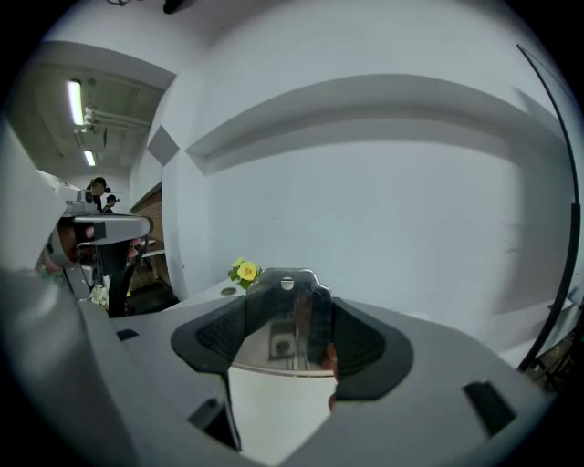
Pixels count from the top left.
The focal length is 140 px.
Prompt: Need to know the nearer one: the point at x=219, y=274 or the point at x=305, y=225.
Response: point at x=305, y=225

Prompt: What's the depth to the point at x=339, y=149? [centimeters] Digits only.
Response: 46.3

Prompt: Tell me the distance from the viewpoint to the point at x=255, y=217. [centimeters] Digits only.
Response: 65.6

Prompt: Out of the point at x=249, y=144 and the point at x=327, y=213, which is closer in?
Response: point at x=327, y=213

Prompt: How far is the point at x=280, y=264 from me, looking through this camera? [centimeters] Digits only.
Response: 62.3

